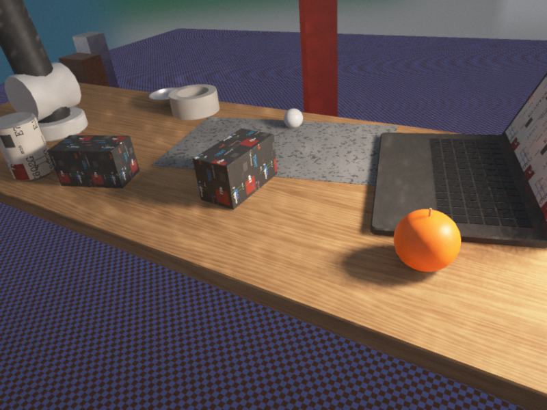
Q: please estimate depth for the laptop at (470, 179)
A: The distance between the lens and the laptop at (470, 179) is 0.651 m.
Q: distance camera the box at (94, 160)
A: The photo places the box at (94, 160) at a depth of 0.727 m.
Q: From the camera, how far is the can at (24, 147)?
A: The camera sees the can at (24, 147) at a depth of 0.767 m.
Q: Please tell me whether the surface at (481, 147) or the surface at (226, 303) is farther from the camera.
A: Checking the surface at (481, 147) against the surface at (226, 303), the farther from the camera turns out to be the surface at (226, 303).
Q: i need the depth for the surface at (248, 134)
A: The photo places the surface at (248, 134) at a depth of 0.709 m.
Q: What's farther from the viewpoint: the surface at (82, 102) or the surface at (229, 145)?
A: Out of the surface at (82, 102) and the surface at (229, 145), the one further from the camera is the surface at (82, 102).
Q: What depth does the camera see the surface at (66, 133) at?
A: The photo places the surface at (66, 133) at a depth of 0.962 m.
